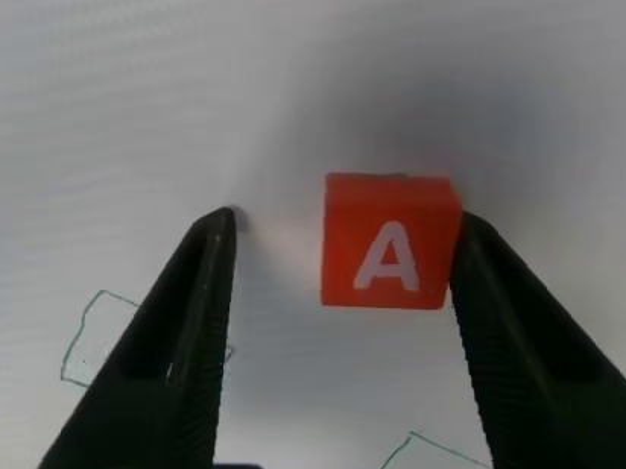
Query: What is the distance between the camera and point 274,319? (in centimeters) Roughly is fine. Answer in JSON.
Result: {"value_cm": 14}
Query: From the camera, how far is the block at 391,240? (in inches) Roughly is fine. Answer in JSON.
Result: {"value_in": 4}
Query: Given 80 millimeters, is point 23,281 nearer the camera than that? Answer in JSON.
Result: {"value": false}
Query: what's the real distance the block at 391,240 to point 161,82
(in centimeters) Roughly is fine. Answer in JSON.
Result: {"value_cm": 6}
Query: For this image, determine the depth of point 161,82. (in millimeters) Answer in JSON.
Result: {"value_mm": 110}
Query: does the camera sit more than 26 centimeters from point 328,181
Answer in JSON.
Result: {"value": false}
